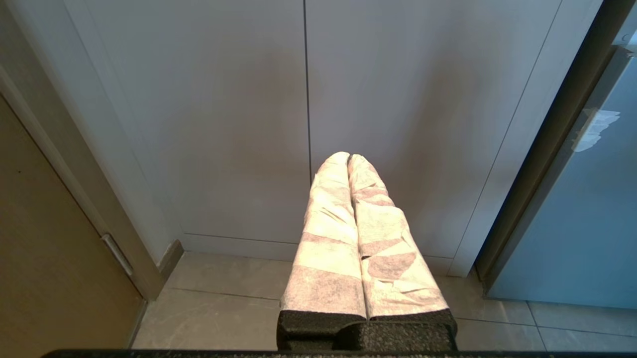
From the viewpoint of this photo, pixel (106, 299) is 33.3 in away.
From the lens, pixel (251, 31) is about 26.6 in away.
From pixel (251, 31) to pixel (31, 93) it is 16.3 in.
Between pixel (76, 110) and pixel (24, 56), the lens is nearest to pixel (24, 56).
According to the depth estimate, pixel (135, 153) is 36.3 in from the camera.
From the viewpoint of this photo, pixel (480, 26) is 24.5 in away.
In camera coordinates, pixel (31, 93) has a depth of 23.1 in.
